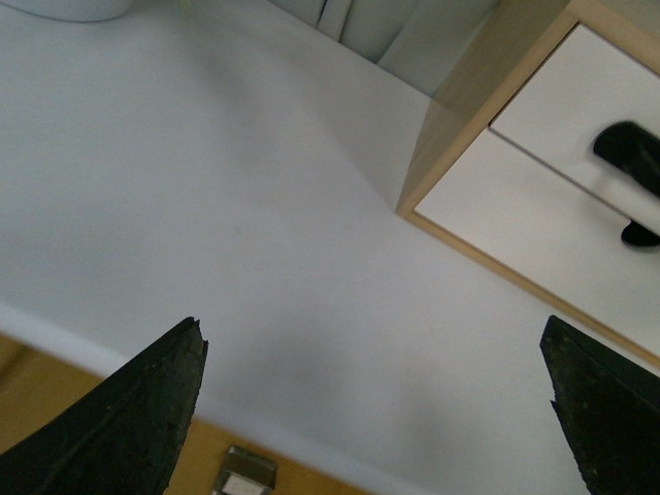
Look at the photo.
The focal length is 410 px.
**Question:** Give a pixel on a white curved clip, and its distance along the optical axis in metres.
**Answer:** This image doesn't seem to have a white curved clip in it.

**Question:** Can you see whether the drawer located at (578, 93) or the point at (390, 130) is farther from the camera? Tell me briefly.
**Answer:** That's the point at (390, 130).

